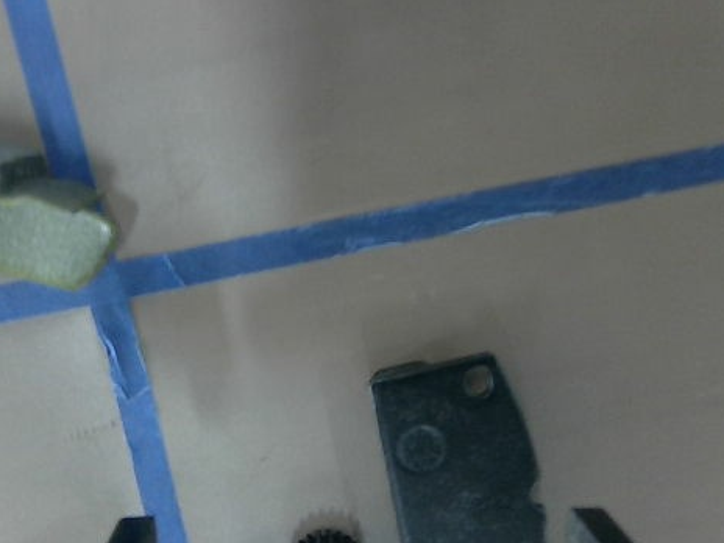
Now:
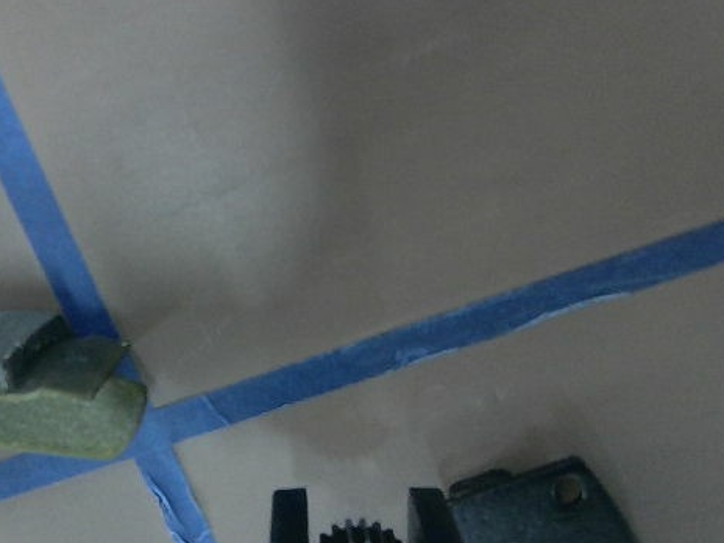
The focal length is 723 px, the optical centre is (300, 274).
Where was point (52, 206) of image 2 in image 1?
[51, 50]
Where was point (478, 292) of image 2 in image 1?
[426, 193]
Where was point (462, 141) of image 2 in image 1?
[432, 52]
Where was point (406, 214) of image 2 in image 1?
[374, 111]
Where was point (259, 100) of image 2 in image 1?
out of view
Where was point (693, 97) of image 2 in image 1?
[630, 47]
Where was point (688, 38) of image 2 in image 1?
out of view
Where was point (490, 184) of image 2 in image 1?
[450, 96]
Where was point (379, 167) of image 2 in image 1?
[357, 64]
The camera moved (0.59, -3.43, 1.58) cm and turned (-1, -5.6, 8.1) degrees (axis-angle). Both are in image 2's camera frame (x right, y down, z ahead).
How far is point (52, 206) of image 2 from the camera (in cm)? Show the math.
In image 1: (51, 50)
Lens distortion: small
Corrected for the turn = (51, 50) rotated by (1, 5.6, -8.1) degrees = (98, 75)
Shift in y = 75 - 206 = -131 px
Pixels from centre = 75 - 274 = -199 px
Depth = (focal length × move down - pixels from centre × move ahead) / shift = (723 × (-3.43) - (-199) × 1.58) / (-131) = (-2479.89 - (-314.42)) / (-131) = -2165.47 / (-131) = 16.5 cm
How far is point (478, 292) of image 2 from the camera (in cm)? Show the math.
In image 1: (426, 193)
Lens distortion: small
Corrected for the turn = (426, 193) rotated by (1, 5.6, -8.1) degrees = (486, 156)
Shift in y = 156 - 292 = -136 px
Pixels from centre = 156 - 274 = -118 px
Depth = (focal length × move down - pixels from centre × move ahead) / shift = (723 × (-3.43) - (-118) × 1.58) / (-136) = (-2479.89 - (-186.44)) / (-136) = -2293.45 / (-136) = 16.9 cm
